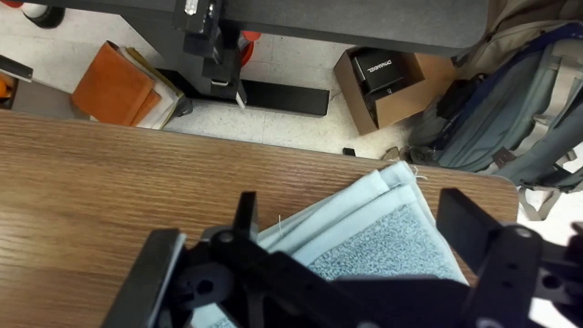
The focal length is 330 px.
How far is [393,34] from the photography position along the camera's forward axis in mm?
230

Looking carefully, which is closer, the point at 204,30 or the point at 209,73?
the point at 204,30

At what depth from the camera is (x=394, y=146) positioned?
39.76 inches

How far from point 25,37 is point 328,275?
117.9 centimetres

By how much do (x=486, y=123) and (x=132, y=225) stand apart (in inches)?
29.15

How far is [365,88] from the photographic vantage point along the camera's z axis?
33.86 inches

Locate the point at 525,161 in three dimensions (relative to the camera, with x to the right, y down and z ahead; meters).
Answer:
(0.571, -0.009, 0.817)

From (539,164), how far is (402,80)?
0.413m

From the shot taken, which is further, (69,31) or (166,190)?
(69,31)

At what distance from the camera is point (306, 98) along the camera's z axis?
95.0 cm

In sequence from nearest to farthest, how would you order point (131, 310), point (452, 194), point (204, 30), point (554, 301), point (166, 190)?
point (131, 310), point (554, 301), point (452, 194), point (204, 30), point (166, 190)

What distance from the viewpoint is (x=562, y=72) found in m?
0.589

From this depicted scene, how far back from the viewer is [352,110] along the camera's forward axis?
3.166 feet

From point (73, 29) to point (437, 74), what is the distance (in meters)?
1.016

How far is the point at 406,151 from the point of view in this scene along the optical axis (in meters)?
0.970

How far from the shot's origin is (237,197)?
9.62 inches

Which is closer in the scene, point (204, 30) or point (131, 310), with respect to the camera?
point (131, 310)

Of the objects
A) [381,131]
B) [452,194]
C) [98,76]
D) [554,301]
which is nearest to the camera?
[554,301]

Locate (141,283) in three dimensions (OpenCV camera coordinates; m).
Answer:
(-0.041, 0.032, 0.091)

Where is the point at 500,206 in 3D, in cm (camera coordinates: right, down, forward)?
(15.5, 3.0, 24.8)

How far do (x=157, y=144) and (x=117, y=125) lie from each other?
0.105 ft

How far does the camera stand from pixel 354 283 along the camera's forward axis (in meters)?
0.093

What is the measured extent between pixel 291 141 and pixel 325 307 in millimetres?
926
